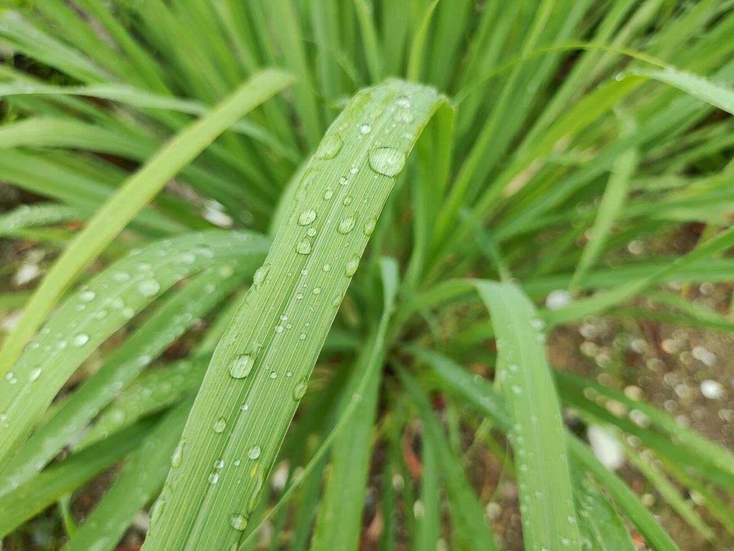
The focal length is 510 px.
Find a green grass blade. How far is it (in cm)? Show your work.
Location: (606, 213)
Opposite edges: (575, 287), (633, 149)
Size in the image = sqrt((633 - 575)^2 + (287 - 149)^2) = 150 px
Actual size: about 7.0 cm
Distance from the camera = focal length * actual size / size in the image = 510 * 7.0 / 150 = 23.8 cm
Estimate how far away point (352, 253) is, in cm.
13.7
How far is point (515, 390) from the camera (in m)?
0.16
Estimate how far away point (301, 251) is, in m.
0.14
